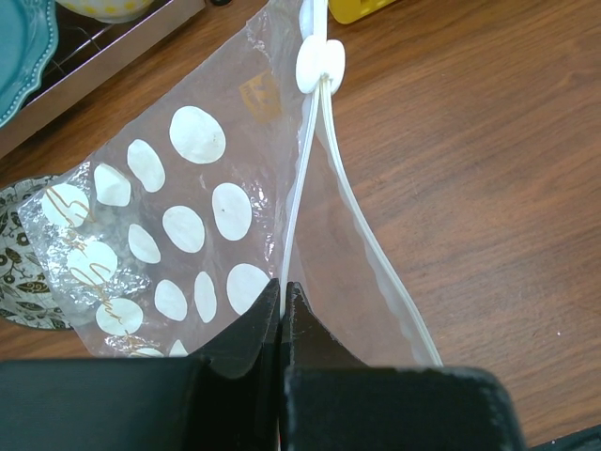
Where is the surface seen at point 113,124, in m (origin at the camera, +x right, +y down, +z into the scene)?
(-0.182, -0.098, 0.341)

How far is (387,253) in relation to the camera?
0.987ft

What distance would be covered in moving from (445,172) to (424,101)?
0.063 meters

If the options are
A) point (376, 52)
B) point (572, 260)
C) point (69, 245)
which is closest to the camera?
point (69, 245)

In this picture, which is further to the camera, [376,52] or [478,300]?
[376,52]

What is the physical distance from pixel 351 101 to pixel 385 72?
0.039 metres

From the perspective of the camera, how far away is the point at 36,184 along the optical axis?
27.2cm

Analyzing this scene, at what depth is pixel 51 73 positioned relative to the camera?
30.9 cm

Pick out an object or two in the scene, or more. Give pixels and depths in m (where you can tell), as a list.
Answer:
- white slider (318, 63)
- zipper (380, 262): 0.300 m
- zip-top bag (329, 244): 0.308 m

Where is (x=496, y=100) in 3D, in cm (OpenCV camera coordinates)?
(15.9, -10.8, 30.4)

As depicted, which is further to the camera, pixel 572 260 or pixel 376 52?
pixel 376 52

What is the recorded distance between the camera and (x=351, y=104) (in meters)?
0.317

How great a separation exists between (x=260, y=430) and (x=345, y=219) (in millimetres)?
249

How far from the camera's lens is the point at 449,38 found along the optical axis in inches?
12.34

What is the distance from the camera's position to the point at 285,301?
122 millimetres

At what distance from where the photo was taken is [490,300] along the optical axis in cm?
28.8

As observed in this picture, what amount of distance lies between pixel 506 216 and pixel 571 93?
0.116 meters

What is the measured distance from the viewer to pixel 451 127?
1.003 ft
